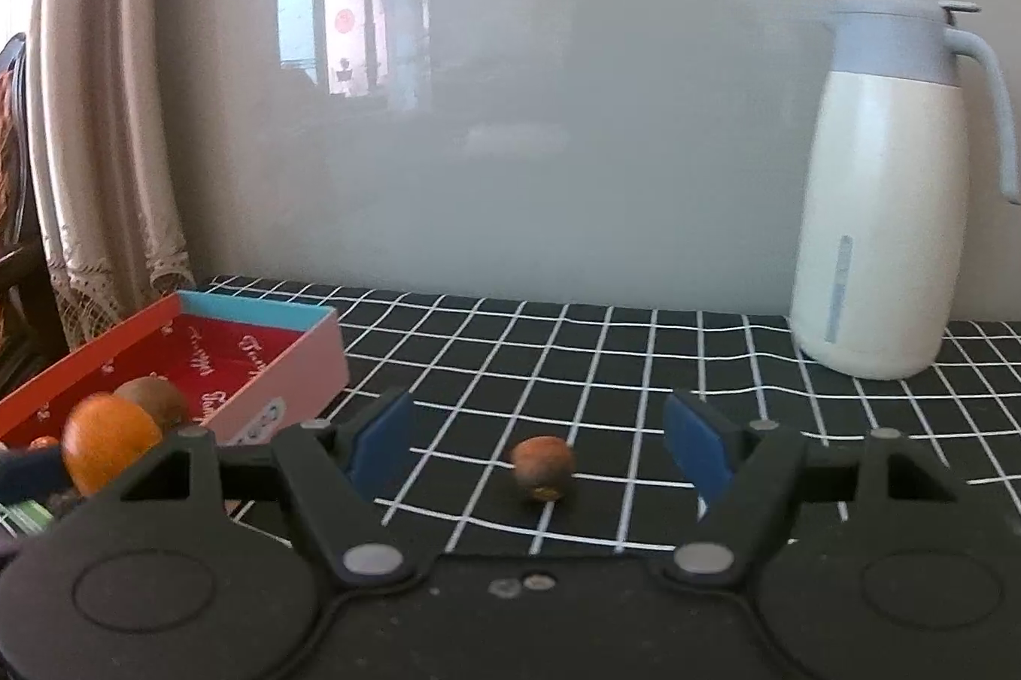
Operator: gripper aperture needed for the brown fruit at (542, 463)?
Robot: 3 centimetres
